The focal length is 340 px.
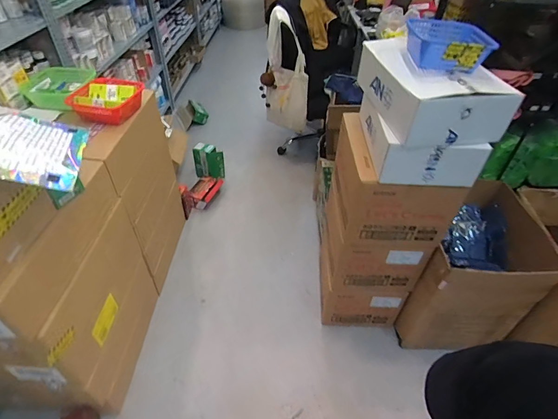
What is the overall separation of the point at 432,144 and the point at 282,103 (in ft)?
4.35

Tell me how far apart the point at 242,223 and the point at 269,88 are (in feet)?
2.71

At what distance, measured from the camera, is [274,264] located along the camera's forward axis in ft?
6.10

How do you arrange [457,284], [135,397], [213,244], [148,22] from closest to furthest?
[457,284] → [135,397] → [213,244] → [148,22]

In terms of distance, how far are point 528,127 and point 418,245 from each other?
31.29 inches

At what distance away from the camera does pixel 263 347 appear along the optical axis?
147.4cm

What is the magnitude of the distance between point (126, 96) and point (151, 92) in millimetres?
117

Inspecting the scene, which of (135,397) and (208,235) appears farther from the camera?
(208,235)

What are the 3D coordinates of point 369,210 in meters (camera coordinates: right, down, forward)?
(0.277, 0.002, 1.035)

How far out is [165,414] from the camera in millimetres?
1251

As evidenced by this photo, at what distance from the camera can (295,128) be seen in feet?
6.88

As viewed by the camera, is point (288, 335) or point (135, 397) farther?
point (288, 335)

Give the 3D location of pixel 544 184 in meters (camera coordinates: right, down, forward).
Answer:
(1.253, -0.117, 1.591)

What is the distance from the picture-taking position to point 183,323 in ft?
5.03

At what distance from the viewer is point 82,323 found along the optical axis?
101.4 centimetres

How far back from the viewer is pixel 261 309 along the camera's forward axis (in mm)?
1611

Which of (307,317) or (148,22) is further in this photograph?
(148,22)

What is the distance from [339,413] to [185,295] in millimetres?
842

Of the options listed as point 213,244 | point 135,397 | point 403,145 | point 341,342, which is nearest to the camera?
point 403,145

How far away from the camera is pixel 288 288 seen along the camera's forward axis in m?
1.74

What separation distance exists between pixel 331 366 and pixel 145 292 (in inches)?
33.53

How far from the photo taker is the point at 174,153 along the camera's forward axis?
2.17 metres

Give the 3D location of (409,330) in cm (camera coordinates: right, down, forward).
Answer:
(55.4, 51.3, 143.7)
